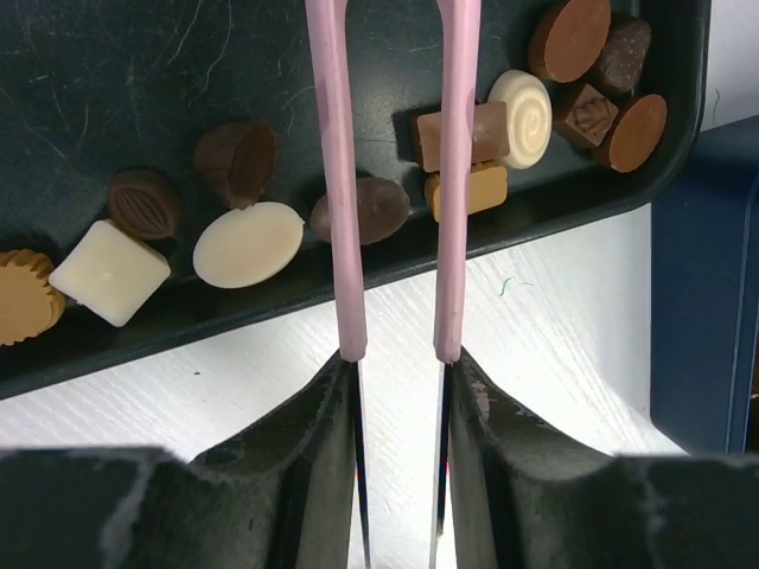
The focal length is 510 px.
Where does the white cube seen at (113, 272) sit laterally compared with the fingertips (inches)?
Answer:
3.7 in to the left
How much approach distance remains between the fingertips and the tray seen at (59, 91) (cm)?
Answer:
around 6.9 cm
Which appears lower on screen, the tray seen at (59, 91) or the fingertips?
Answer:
the fingertips
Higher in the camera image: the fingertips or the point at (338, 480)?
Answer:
the fingertips
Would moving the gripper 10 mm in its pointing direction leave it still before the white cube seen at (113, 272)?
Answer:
yes
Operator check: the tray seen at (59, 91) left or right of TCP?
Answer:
left
